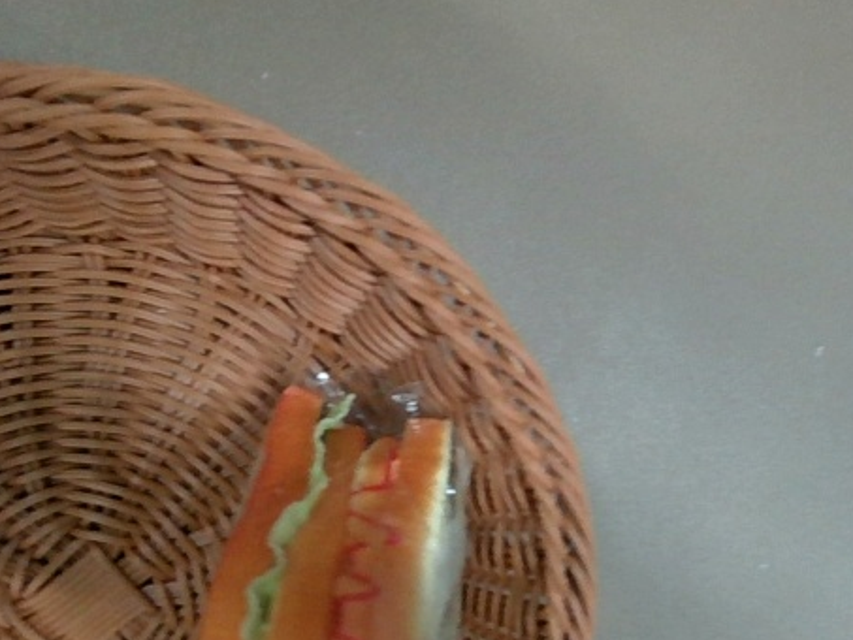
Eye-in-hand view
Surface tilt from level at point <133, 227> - 50°
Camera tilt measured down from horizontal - 76°
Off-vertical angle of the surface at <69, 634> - 85°
